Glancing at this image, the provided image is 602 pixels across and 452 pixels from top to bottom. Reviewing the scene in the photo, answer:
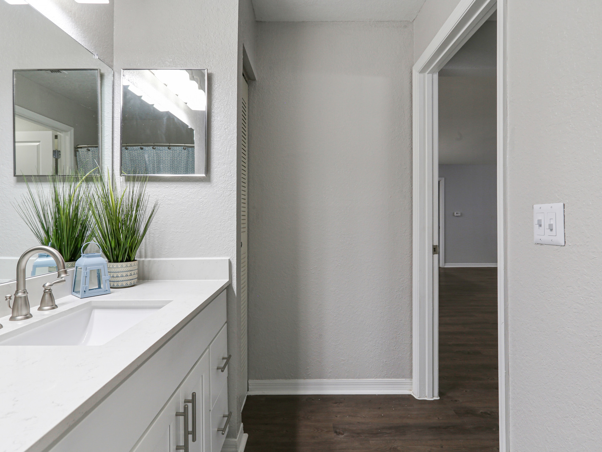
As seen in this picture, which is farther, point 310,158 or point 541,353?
point 310,158

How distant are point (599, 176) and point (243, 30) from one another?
164 cm

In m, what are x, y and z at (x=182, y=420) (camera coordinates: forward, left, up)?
(1.02, 0.35, -0.57)

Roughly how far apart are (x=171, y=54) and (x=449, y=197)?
7897mm

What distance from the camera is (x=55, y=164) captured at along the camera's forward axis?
129 cm

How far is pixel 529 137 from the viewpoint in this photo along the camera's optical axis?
103cm

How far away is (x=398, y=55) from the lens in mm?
2190

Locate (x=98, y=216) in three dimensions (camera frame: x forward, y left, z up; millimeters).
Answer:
(1488, 878, 41)

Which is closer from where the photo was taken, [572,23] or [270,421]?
[572,23]

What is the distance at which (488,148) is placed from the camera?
6482mm

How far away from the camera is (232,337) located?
5.40ft

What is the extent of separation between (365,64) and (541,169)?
4.97ft

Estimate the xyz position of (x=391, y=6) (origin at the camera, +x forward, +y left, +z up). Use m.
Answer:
(2.04, -0.53, 1.30)

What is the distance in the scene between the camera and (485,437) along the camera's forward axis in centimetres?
176

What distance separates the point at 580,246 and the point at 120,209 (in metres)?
1.63

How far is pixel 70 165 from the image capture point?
1.38 m

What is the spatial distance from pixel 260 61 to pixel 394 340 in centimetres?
198

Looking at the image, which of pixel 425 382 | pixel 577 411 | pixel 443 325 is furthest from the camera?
pixel 443 325

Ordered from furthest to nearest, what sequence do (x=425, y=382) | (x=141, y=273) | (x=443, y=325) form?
1. (x=443, y=325)
2. (x=425, y=382)
3. (x=141, y=273)

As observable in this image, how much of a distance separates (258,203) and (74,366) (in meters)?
1.58

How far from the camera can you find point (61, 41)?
1347 mm

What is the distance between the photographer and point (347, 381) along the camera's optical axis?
87.1 inches
